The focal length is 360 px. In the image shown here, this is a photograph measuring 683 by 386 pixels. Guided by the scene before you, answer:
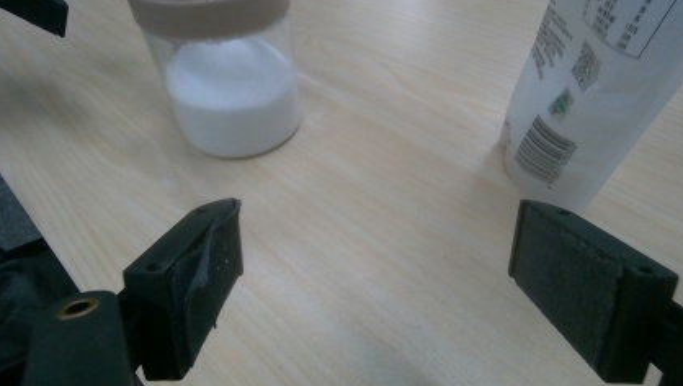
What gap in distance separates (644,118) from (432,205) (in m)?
0.096

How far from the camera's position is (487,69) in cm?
28.8

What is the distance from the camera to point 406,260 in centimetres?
16.9

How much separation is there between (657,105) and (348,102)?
0.176 m

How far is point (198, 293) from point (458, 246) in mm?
135

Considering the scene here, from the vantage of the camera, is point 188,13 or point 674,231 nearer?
point 188,13

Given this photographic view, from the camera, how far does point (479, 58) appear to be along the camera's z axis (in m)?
0.301

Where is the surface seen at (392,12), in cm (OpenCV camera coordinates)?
(5.4, -19.0, 37.3)

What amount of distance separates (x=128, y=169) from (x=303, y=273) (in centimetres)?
14.0

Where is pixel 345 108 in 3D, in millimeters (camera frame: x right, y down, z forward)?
(3, -61, 258)

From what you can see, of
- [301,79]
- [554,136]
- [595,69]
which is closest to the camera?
[595,69]

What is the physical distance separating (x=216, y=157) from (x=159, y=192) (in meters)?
0.040

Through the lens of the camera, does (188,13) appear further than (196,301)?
Yes

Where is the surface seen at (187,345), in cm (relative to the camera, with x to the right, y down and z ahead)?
(-2.9, 2.9, 6.6)

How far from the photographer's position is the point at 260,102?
0.655 feet

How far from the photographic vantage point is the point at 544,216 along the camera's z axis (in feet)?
0.271

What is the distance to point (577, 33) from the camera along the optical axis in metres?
0.155

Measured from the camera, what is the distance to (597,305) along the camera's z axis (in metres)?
0.069

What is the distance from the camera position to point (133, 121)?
0.261 meters

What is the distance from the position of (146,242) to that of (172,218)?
1.8 cm

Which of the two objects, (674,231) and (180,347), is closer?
(180,347)

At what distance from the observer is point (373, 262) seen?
16.9 cm

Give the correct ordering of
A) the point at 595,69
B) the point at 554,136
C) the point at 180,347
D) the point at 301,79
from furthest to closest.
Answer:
1. the point at 301,79
2. the point at 554,136
3. the point at 595,69
4. the point at 180,347
